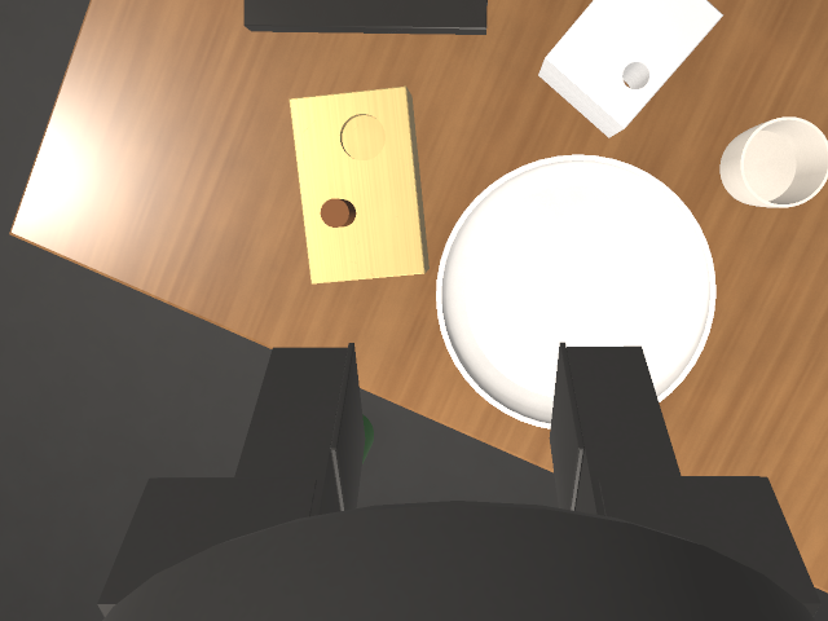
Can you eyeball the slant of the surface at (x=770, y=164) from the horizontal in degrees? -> Approx. 0 degrees
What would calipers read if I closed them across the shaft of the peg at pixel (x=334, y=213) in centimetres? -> Approx. 1.3 cm
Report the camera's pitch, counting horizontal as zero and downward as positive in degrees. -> Approx. 81 degrees
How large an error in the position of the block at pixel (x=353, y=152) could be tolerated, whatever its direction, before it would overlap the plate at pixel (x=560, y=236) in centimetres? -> Approx. 0.5 cm
